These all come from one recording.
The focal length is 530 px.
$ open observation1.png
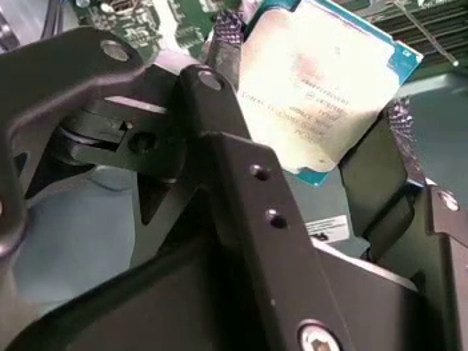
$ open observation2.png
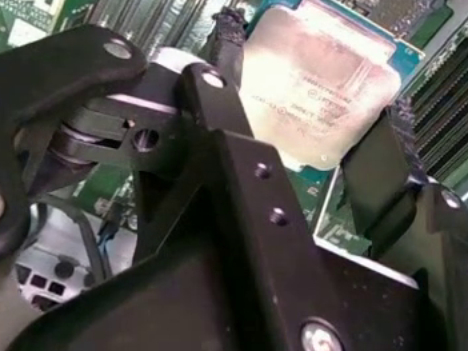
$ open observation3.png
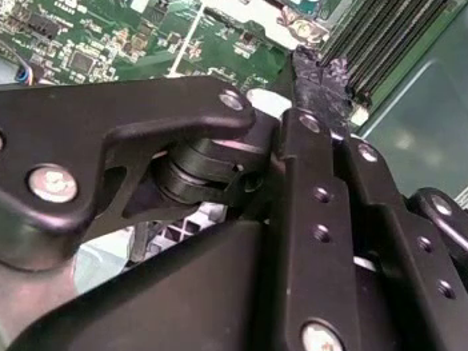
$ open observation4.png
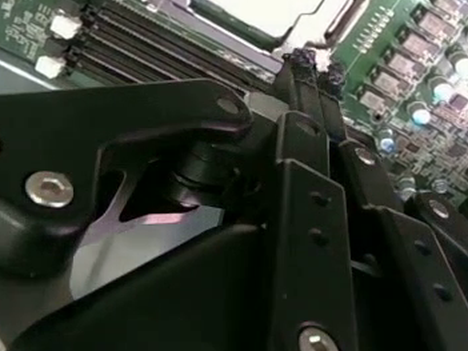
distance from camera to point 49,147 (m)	0.079
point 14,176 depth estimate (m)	0.072
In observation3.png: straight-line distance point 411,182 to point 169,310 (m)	0.206
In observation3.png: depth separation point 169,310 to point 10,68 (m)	0.255
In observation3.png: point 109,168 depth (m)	0.093
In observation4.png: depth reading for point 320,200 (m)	0.093
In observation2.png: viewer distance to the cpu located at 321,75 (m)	0.137
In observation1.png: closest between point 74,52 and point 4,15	point 74,52
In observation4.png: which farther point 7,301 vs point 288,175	point 288,175
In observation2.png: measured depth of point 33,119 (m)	0.082
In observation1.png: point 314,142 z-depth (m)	0.149
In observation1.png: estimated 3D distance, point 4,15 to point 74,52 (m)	0.276
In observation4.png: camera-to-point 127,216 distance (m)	0.103
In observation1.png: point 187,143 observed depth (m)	0.099
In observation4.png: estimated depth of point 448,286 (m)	0.086
